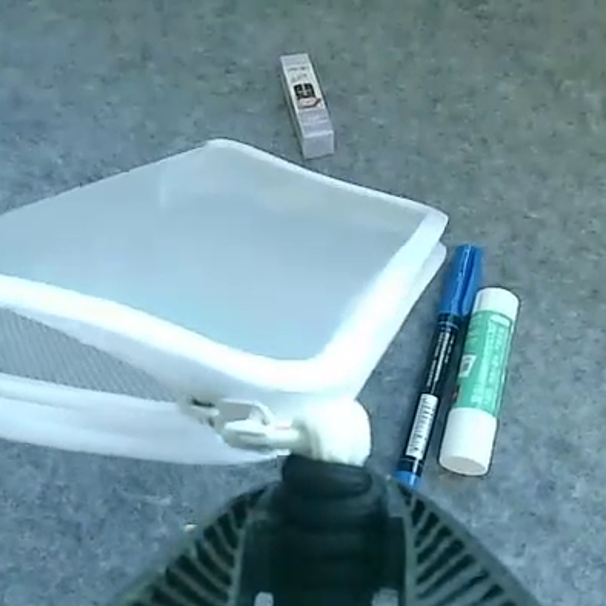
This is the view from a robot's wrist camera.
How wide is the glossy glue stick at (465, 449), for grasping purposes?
Just about 20 mm.
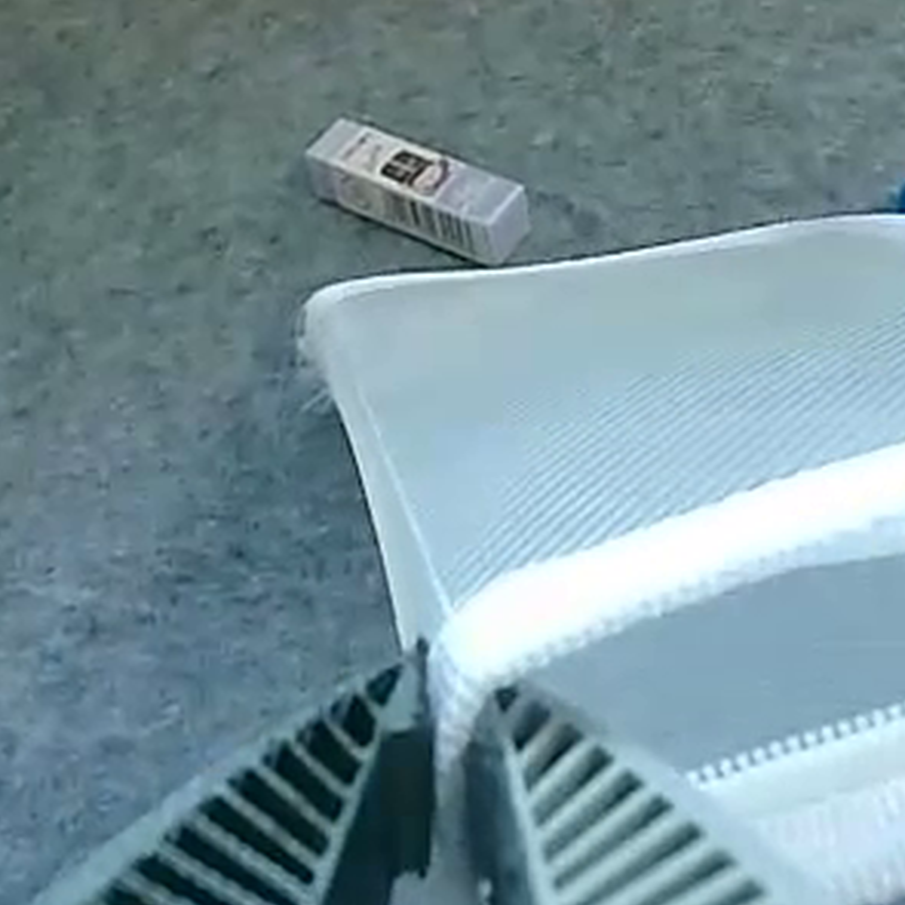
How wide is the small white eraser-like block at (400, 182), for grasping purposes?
Just about 21 mm.
